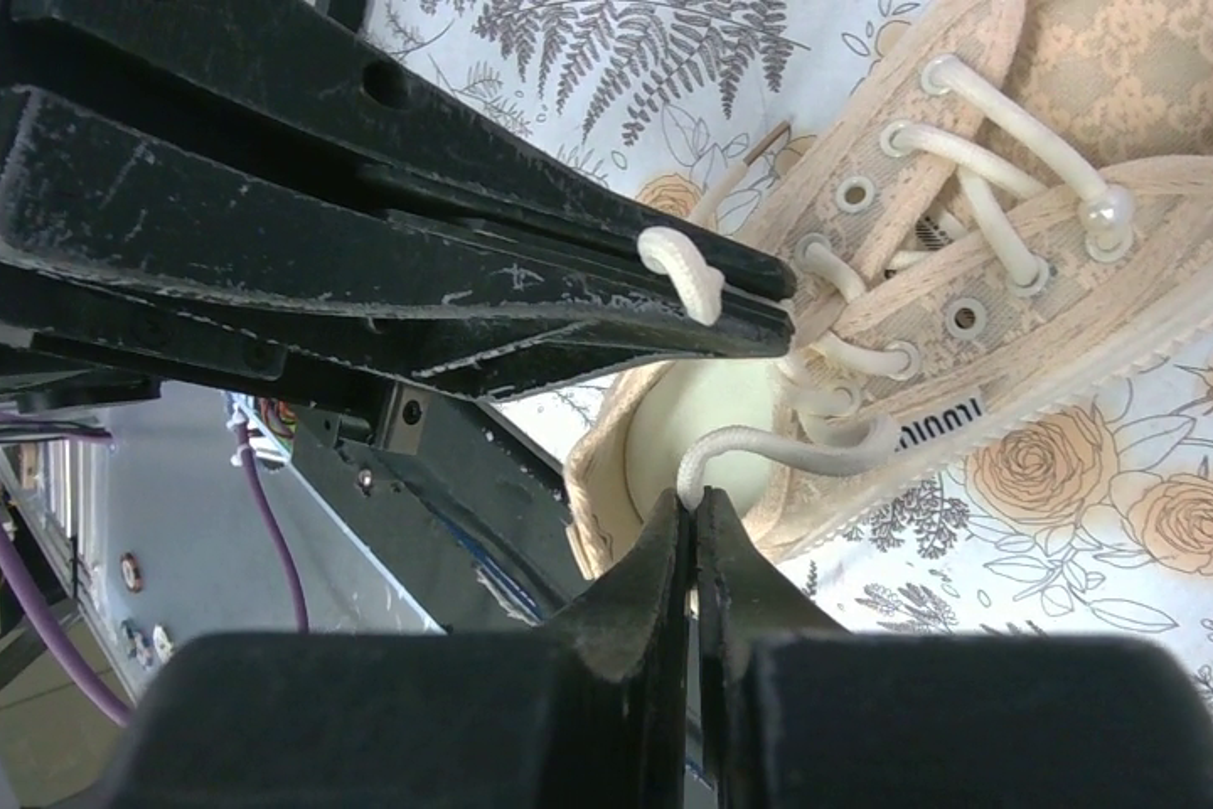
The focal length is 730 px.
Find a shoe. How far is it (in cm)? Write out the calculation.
Position in the image: (1136, 133)
Opposite edges: (872, 71), (1056, 409)
Size in pixels = √((1056 - 872)² + (409 - 71)²) = 385 px
Real size ≈ 8.9 cm
Depth = focal length × real size / size in pixels = 730 × 8.9 / 385 = 16.9 cm
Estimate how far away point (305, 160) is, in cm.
11.7
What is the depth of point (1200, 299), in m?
0.149
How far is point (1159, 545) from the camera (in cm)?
19.4
